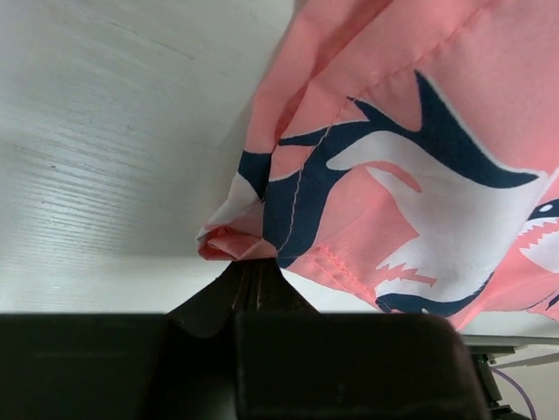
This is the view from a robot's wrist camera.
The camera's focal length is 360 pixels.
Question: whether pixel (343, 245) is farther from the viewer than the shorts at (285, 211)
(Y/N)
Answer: Y

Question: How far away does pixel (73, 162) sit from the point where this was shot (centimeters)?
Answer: Depth: 9.0 cm.

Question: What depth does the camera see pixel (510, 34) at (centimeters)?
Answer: 7.4 cm.

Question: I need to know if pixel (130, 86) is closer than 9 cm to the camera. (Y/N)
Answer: Y

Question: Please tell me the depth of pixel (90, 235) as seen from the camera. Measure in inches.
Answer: Looks like 4.7 in.

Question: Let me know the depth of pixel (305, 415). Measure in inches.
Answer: Estimated at 1.1 in.

